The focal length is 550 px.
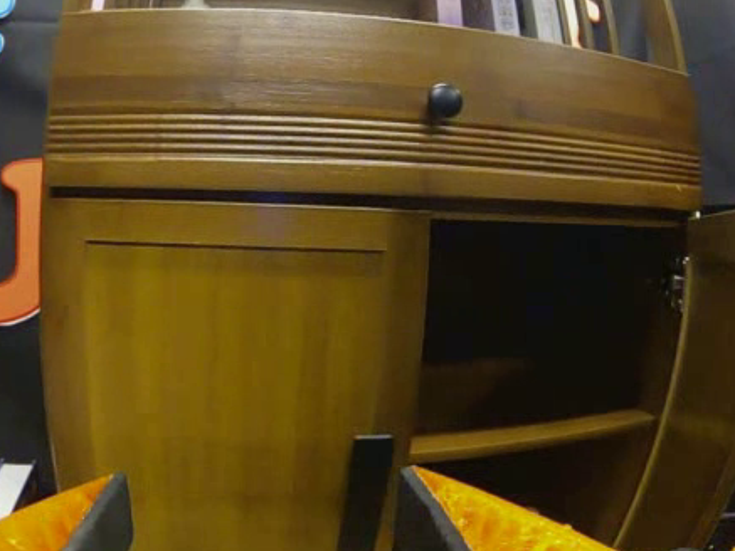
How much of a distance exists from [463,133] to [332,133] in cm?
9.8

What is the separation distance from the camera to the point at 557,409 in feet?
1.695

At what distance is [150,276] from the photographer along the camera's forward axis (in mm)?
334

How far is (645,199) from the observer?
414mm

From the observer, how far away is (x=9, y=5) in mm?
635

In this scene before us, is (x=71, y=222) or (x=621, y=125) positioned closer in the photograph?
(x=71, y=222)

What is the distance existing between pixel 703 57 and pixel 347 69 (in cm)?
107.5

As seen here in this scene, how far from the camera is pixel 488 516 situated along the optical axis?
0.397 ft

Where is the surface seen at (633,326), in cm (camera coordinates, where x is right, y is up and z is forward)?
(27.5, -6.2, 50.6)

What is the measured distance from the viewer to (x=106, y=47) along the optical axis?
0.308 metres

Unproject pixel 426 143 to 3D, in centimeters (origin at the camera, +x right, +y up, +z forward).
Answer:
(4.4, 10.5, 37.1)

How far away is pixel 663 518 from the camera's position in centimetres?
41.8

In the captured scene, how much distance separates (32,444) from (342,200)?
754 millimetres

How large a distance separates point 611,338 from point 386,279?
12.27 inches

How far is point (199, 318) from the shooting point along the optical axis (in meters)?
0.348

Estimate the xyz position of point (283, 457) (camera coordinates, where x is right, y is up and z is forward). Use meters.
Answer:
(-0.059, -0.158, 0.383)

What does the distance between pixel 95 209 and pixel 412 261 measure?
223 millimetres

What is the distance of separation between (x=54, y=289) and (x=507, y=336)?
1.847 ft

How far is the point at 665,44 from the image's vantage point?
17.24 inches

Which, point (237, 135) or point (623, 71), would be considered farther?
point (623, 71)
